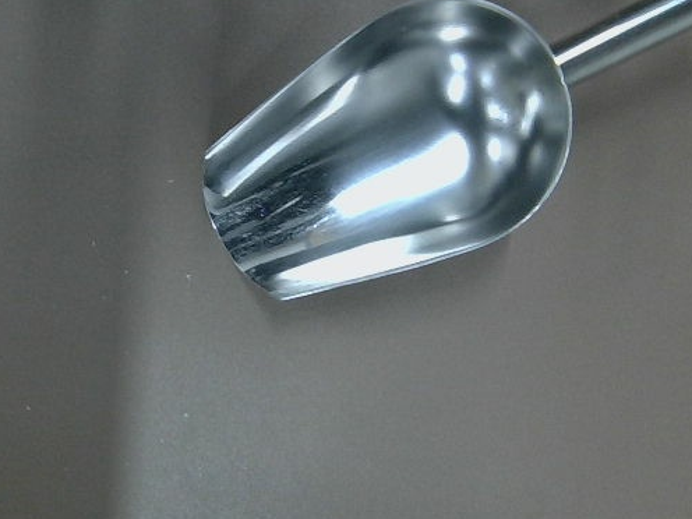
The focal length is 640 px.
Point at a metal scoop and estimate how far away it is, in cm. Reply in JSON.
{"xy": [420, 140], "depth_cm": 26.0}
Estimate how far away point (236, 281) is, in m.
0.285
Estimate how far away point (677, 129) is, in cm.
28.7
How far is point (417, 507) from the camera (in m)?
0.299
